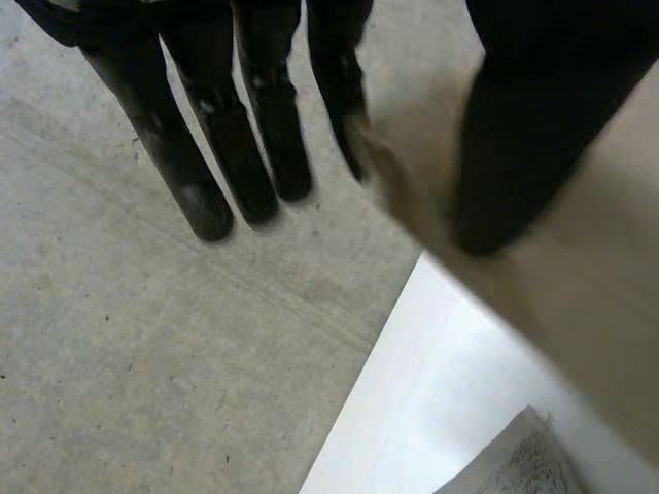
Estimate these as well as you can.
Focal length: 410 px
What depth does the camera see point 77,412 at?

18.5 in

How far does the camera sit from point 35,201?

19.7 in

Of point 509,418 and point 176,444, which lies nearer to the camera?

Point 509,418

